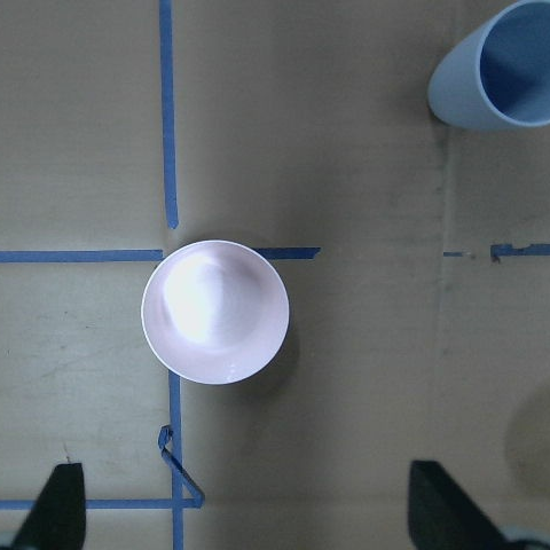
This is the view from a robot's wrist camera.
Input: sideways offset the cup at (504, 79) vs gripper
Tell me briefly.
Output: Close to 22.0 cm to the right.
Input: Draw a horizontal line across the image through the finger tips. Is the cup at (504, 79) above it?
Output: Yes.
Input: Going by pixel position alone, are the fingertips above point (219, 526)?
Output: Yes.
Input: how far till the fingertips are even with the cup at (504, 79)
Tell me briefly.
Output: 27.4 cm or so.
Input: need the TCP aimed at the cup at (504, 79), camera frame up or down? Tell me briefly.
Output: It's up.
